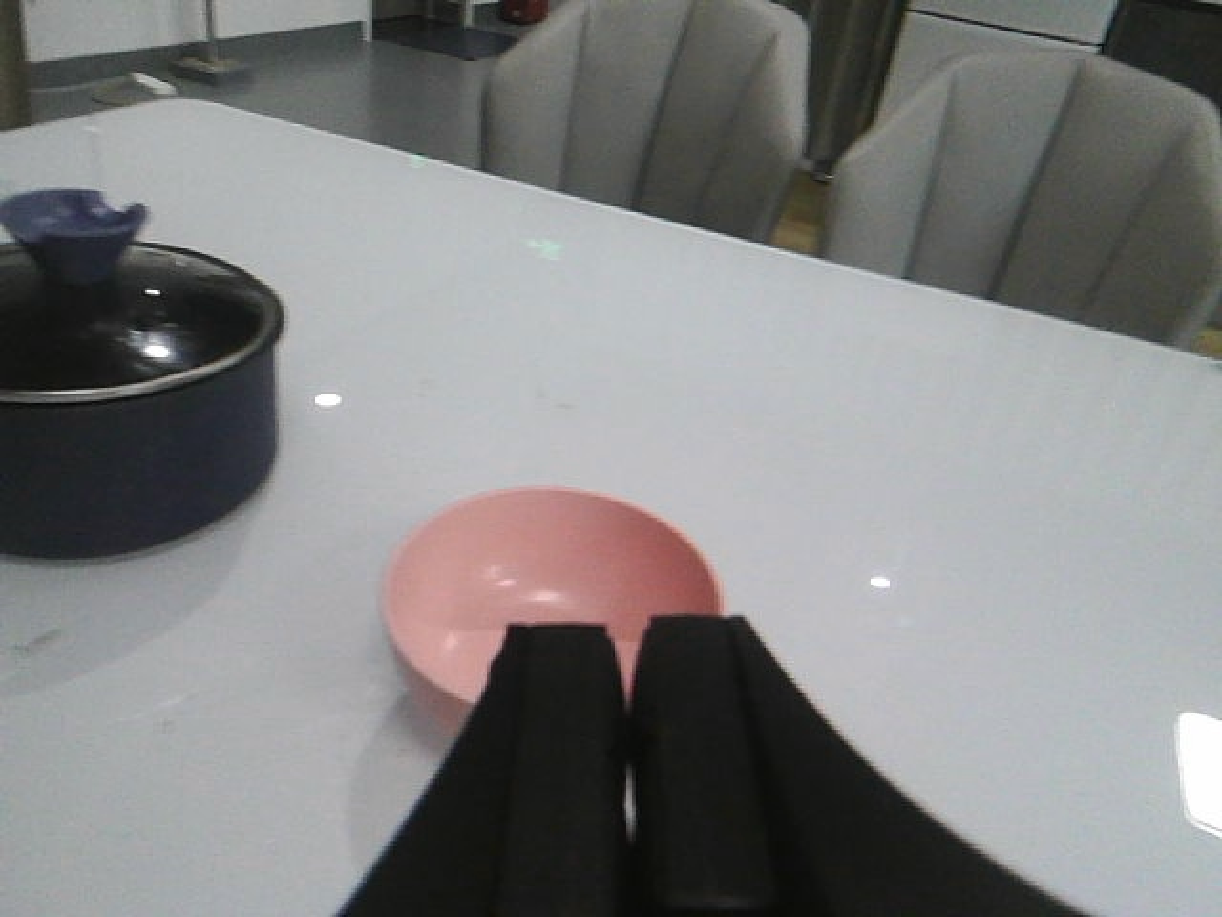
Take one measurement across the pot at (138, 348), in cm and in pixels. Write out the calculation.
True span ≈ 15.6 cm
Opposite edges: (142, 207), (142, 547)
Span in pixels = 547 - 207 = 340 px
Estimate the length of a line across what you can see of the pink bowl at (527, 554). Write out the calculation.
True span ≈ 13.5 cm
Opposite edges: (383, 607), (712, 571)
Span in pixels = sqrt((712 - 383)^2 + (607 - 571)^2) = 331 px
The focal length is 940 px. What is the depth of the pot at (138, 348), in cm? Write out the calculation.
Distance from the camera = focal length * true span / span in pixels = 940 * 15.6 / 340 = 43.1 cm
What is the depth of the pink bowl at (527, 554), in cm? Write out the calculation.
Distance from the camera = focal length * true span / span in pixels = 940 * 13.5 / 331 = 38.3 cm
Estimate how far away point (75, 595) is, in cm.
41.1
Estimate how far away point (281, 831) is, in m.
0.329
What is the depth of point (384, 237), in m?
0.807
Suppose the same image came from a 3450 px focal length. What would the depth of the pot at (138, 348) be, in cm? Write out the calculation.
Distance from the camera = focal length * true span / span in pixels = 3450 * 15.6 / 340 = 158.3 cm
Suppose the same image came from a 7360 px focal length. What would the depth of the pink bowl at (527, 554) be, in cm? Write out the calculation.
Distance from the camera = focal length * true span / span in pixels = 7360 * 13.5 / 331 = 300.2 cm
